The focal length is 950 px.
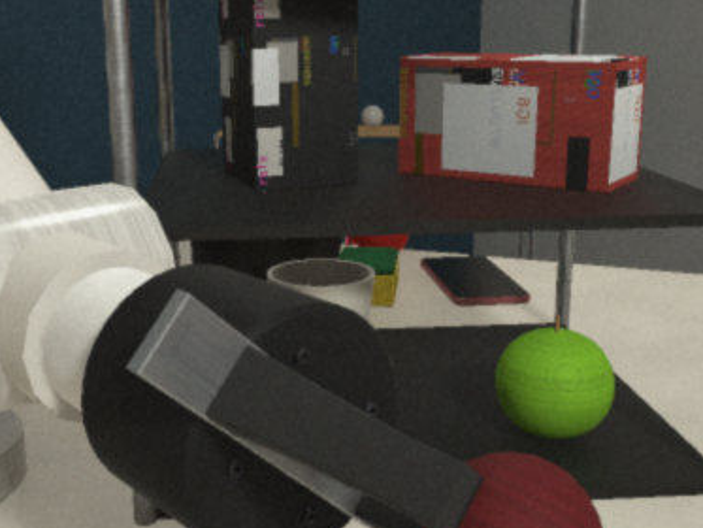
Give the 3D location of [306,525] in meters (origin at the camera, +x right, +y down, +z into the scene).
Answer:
(-0.013, 0.074, 0.271)

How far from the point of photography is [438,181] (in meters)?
0.601

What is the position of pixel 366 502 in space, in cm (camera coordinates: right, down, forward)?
(0.4, 6.9, 27.5)

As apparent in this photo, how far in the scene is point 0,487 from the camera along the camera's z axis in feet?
1.718

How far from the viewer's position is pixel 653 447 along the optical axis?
59.4cm

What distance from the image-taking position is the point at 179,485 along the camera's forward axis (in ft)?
0.804

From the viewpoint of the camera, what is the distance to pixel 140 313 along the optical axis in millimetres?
276

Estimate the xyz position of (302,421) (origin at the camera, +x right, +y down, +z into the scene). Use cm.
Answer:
(-1.1, 3.6, 21.9)

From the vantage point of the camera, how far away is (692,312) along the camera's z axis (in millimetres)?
881

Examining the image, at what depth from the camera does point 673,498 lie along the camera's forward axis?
54.7cm

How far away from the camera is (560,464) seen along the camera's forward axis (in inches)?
22.44

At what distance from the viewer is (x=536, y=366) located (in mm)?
577
